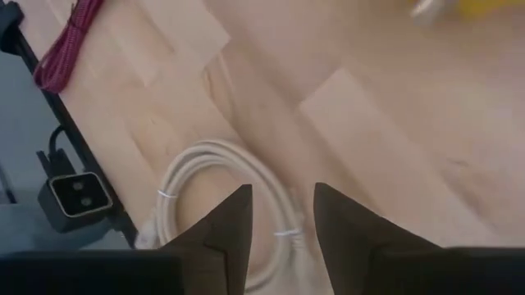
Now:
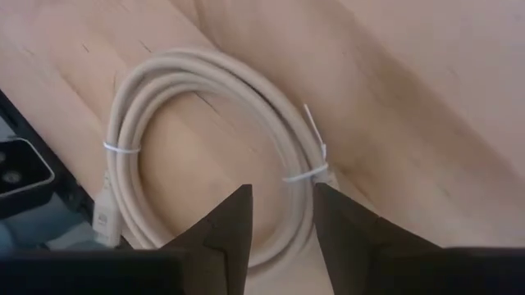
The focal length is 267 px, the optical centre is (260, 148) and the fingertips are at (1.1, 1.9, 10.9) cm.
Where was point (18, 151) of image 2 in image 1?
[90, 182]
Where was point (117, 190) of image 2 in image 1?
[159, 222]
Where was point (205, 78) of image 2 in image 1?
[233, 162]
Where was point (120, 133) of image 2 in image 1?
[169, 184]
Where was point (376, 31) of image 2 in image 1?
[338, 150]
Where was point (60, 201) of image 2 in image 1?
[108, 222]
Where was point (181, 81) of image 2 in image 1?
[216, 159]
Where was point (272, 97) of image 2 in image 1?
[269, 178]
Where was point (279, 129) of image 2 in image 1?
[271, 198]
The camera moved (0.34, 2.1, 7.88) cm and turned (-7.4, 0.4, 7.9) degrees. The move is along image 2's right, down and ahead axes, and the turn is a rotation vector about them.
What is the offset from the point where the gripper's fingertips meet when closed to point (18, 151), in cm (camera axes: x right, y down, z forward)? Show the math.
In image 1: (90, 182)
Lens distortion: small
With the camera's turn undone = (90, 182) rotated by (7.4, -0.4, -7.9) degrees = (94, 170)
Disparity in x = 94 - 18 = 76 px
Pixels from centre = 94 - 260 = -166 px
Depth = (focal length × move right - pixels from centre × move ahead) / disparity = (267 × 0.34 - (-166) × 7.88) / 76 = (90.78 - (-1308.08)) / 76 = 1398.86 / 76 = 18.4 cm
Right of the camera ≈ -16.9 cm
Down from the camera ≈ 0.2 cm
From the fingertips = (right, down, depth) - fingertips = (-16.9, 0.2, 18.4) - (1.1, 1.9, 10.9) = (-18.0, -1.7, 7.5) cm
Between the fingers? no
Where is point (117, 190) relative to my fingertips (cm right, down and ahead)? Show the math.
In image 1: (159, 222)
Lens distortion: small
With the camera's turn undone = (159, 222) rotated by (7.4, -0.4, -7.9) degrees = (168, 199)
Disparity in x = 168 - 117 = 51 px
Pixels from centre = 168 - 260 = -92 px
Depth = (focal length × move right - pixels from centre × move ahead) / disparity = (267 × 0.34 - (-92) × 7.88) / 51 = (90.78 - (-724.96)) / 51 = 815.74 / 51 = 16.0 cm
Right of the camera = (x - centre x) × depth / focal length = (117 - 260) × 16.0 / 267 = -8.6 cm
Down from the camera = (y - centre y) × depth / focal length = (190 - 148) × 16.0 / 267 = 2.5 cm
From the fingertips = (right, down, depth) - fingertips = (-8.6, 2.5, 16.0) - (1.1, 1.9, 10.9) = (-9.7, 0.6, 5.1) cm
Between the fingers? no
